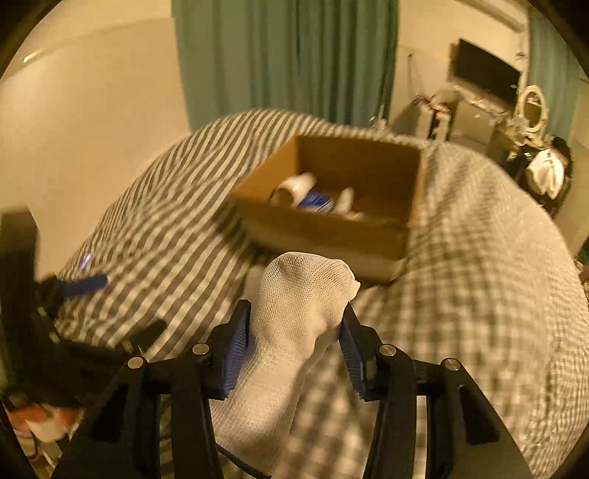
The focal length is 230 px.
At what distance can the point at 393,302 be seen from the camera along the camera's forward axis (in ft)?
0.69

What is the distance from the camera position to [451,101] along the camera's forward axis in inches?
51.38

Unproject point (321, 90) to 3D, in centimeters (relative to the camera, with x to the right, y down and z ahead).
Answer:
(28.4, -161.3, 192.2)

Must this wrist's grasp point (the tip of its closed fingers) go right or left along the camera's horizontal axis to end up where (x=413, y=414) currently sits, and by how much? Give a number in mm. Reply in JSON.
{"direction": "right", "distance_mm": 32}

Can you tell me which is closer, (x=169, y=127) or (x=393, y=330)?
(x=393, y=330)

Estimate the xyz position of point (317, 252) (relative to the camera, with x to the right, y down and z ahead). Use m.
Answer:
(0.028, 0.007, 0.274)

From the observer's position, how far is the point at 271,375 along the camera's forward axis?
9.1cm

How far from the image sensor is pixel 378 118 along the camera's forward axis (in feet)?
6.33

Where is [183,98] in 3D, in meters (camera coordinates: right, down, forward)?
(-0.462, -0.620, 0.717)

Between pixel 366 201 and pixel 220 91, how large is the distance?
112.2 centimetres

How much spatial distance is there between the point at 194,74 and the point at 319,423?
1.21m

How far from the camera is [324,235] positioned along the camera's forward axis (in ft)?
0.81

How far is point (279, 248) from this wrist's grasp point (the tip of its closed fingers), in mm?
185

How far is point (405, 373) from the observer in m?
0.06

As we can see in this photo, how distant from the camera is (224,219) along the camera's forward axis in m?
0.34

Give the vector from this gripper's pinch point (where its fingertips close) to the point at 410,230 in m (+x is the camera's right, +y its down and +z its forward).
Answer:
(0.111, -0.053, 0.068)

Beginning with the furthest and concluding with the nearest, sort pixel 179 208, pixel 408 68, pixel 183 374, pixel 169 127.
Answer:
pixel 408 68 → pixel 169 127 → pixel 179 208 → pixel 183 374

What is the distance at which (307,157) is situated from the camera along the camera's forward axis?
0.40 meters

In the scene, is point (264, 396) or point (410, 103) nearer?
point (264, 396)

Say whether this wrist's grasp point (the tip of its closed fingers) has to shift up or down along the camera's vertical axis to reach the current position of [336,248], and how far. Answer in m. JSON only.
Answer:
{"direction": "up", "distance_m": 0.035}

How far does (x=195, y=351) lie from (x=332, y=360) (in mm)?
133

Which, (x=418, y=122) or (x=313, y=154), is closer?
(x=313, y=154)

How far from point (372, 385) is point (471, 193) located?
1.303 feet

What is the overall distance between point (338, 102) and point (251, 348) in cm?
245.9

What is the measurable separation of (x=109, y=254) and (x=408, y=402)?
335mm

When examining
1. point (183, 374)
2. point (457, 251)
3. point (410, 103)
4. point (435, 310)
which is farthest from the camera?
point (410, 103)

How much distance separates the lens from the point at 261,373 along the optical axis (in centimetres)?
9.0
